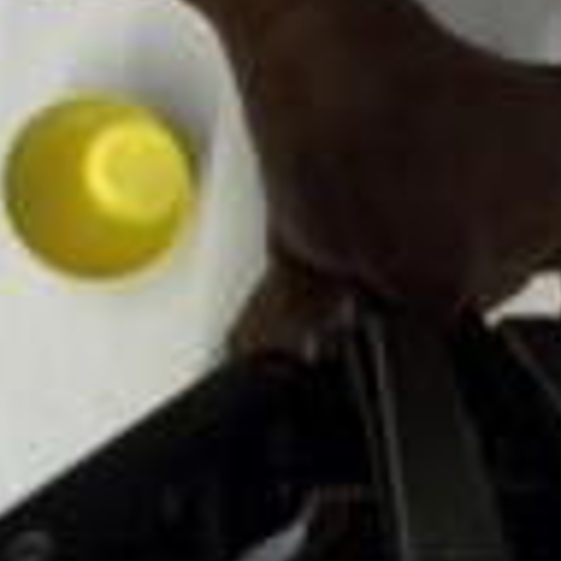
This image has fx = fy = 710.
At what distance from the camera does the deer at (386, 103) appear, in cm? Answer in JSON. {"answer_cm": 13.2}
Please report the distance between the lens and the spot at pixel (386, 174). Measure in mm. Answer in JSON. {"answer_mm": 132}
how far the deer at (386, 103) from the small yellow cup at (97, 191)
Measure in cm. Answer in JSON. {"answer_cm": 26.0}
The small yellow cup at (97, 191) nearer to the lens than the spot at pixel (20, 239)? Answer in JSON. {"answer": false}
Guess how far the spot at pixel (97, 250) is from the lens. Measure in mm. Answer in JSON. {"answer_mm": 333}
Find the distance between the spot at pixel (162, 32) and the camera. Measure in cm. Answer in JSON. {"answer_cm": 34.7}
